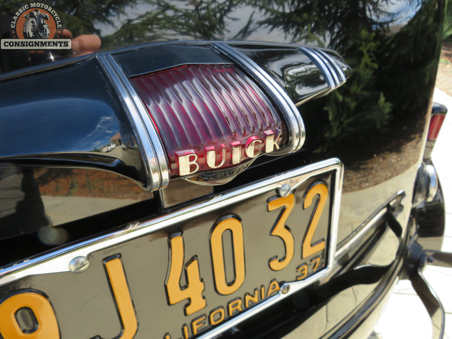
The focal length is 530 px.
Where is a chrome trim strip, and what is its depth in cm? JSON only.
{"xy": [139, 123], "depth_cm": 47.3}
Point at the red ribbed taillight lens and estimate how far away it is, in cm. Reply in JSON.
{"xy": [209, 117], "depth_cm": 50.1}
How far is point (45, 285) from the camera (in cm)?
49.3
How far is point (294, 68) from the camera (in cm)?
59.2
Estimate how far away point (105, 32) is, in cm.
51.8
